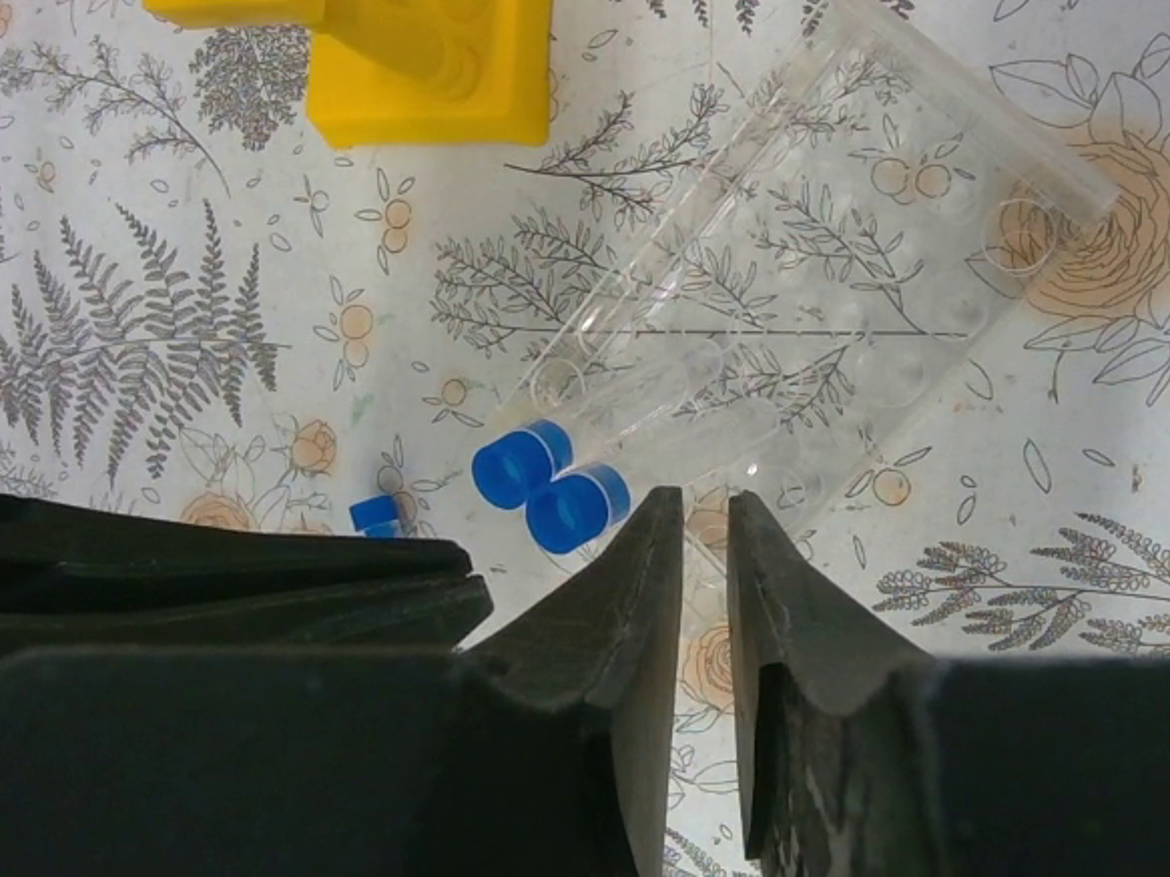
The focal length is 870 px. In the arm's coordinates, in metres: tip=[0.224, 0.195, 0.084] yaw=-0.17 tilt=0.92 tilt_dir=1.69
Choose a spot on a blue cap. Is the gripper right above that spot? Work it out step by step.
Blue cap: pixel (520, 460)
Spot straight below the gripper: (818, 474)
Gap right in the picture ≈ -0.032 m
Gap up in the picture ≈ 0.009 m
Picture right, in the arm's axes = (cos(yaw), sin(yaw)) = (cos(-0.17), sin(-0.17)) = (0.986, -0.169)
Picture up, in the arm's axes = (-sin(yaw), cos(yaw)) = (0.169, 0.986)
Move = gap right · picture right + gap up · picture up = -0.032 · (0.986, -0.169) + 0.009 · (0.169, 0.986) = (-0.030, 0.014) m
Goal = tip + move = (0.224, 0.195) + (-0.030, 0.014) = (0.194, 0.209) m
Distance to move = √((-0.030)² + 0.014²) = 0.033 m
Lined up (within 0.02 m)? 0.033 ≥ 0.02, so no
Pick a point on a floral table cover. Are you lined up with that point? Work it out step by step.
Floral table cover: pixel (201, 320)
Spot straight below the gripper: (818, 474)
Gap right in the picture ≈ -0.215 m
Gap up in the picture ≈ 0.048 m
Picture right, in the arm's axes = (cos(yaw), sin(yaw)) = (cos(-0.17), sin(-0.17)) = (0.986, -0.169)
Picture up, in the arm's axes = (-sin(yaw), cos(yaw)) = (0.169, 0.986)
Move = gap right · picture right + gap up · picture up = -0.215 · (0.986, -0.169) + 0.048 · (0.169, 0.986) = (-0.204, 0.084) m
Goal = tip + move = (0.224, 0.195) + (-0.204, 0.084) = (0.020, 0.279) m
Distance to move = √((-0.204)² + 0.084²) = 0.221 m
Lined up (within 0.02 m)? 0.221 ≥ 0.02, so no
